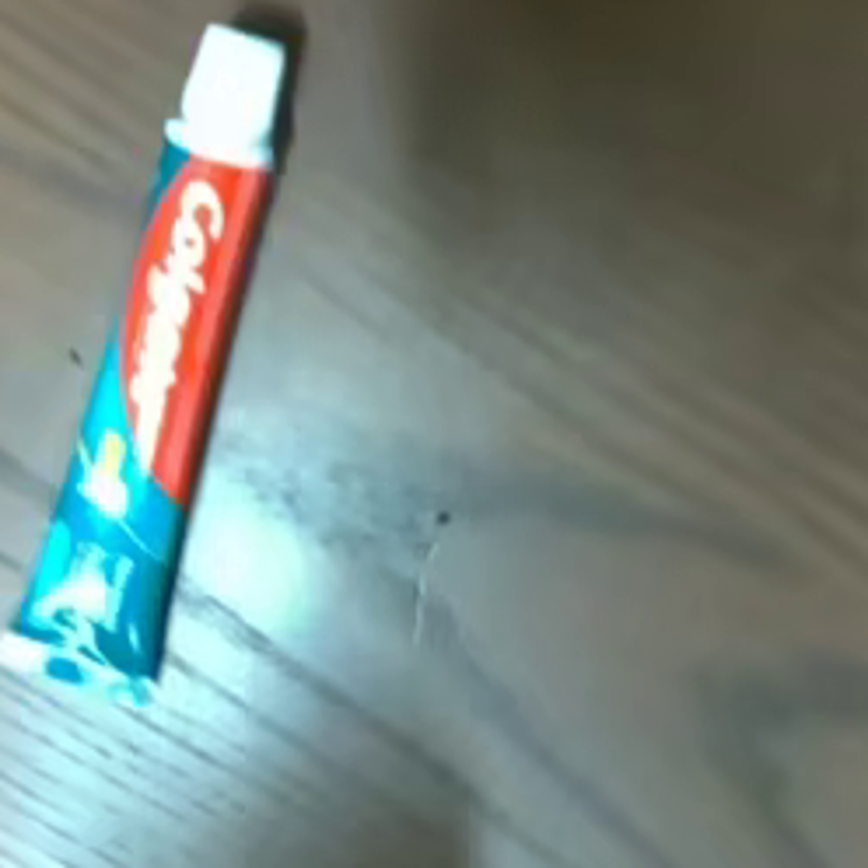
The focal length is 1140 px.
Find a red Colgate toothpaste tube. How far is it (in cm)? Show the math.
Position in the image: (89, 624)
Endpoints: (71, 682), (278, 43)
Span in the image = √((278 - 71)² + (682 - 43)²) = 672 px
Real span ≈ 14.4 cm
Distance = focal length × real span / span in the image = 1140 × 14.4 / 672 = 24.4 cm
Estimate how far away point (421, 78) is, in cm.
23.2
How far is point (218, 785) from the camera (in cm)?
26.0
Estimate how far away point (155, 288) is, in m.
0.225
